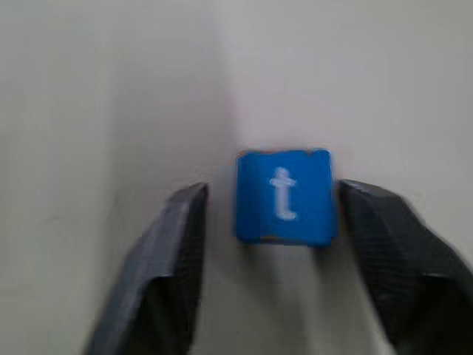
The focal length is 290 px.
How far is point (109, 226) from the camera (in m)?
0.11
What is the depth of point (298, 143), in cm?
11.4
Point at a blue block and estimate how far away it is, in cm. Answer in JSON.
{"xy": [284, 206], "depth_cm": 9.2}
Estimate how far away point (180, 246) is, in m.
0.07
